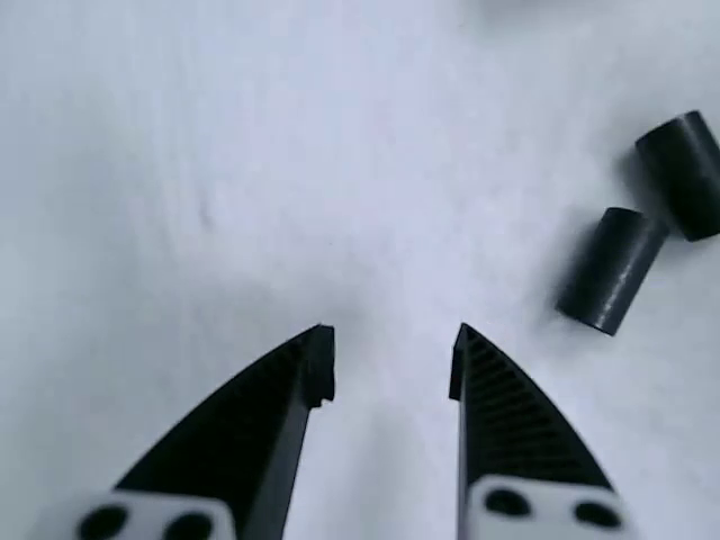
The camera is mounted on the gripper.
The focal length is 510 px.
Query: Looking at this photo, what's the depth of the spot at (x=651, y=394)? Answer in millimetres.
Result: About 150 mm.
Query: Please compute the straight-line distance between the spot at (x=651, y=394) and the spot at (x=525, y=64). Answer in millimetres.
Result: About 108 mm.
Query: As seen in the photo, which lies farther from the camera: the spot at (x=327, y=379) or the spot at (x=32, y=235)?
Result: The spot at (x=32, y=235).
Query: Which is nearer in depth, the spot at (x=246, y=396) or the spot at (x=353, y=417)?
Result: The spot at (x=246, y=396).
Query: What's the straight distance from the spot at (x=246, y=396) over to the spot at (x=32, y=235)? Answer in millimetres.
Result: About 145 mm.
